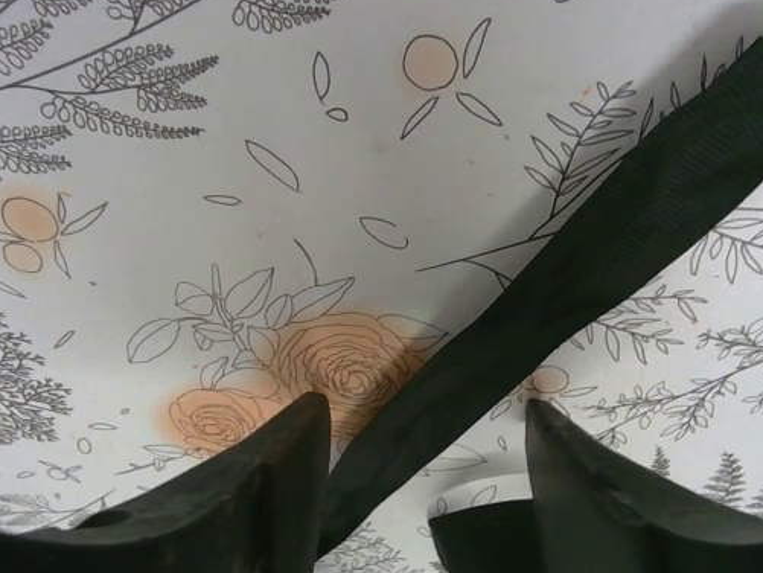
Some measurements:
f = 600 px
Operator: If the jaws kept going straight ahead, would they pass within 1 inch of the ribbon at (596, 256)? Reply YES or NO.
Robot: NO
Operator: How much farther forward along the approach axis is the ribbon at (596, 256) than the fingertips?
Robot: ~0.2 inches
